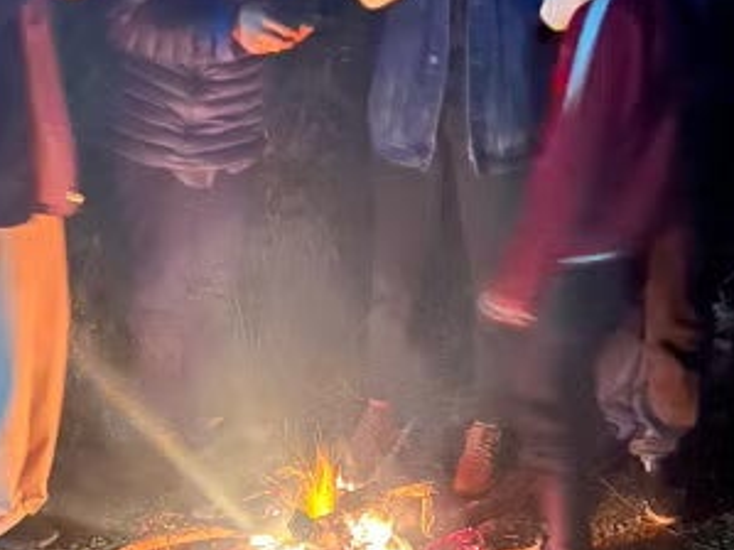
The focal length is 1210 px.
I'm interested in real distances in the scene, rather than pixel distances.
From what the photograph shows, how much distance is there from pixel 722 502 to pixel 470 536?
1.02 m

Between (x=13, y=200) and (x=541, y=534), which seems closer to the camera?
(x=13, y=200)

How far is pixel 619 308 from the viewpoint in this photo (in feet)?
13.4

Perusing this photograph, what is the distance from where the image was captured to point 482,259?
4.39 metres

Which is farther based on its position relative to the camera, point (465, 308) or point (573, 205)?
point (465, 308)

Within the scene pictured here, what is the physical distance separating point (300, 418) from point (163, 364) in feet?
2.11

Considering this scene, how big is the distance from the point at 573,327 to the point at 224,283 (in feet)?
4.25

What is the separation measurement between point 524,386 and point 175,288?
130 centimetres

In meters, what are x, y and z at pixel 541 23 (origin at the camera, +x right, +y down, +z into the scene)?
(0.59, -0.84, 4.01)

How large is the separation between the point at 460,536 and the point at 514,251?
1349mm

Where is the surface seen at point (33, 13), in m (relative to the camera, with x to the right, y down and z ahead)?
(-1.07, -0.83, 3.77)

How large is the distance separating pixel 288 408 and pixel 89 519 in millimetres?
865

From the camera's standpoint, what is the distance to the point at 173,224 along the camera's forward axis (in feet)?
14.1

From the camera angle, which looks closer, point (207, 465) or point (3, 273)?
point (3, 273)

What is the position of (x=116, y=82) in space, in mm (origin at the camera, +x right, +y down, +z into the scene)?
(-855, -657, 4056)

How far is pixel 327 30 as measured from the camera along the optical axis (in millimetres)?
4168

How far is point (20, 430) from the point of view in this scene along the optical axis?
427cm

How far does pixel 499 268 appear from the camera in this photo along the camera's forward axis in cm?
424

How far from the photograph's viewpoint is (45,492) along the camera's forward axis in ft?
14.6

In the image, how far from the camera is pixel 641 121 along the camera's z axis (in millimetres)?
3730

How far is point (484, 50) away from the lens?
13.3 feet
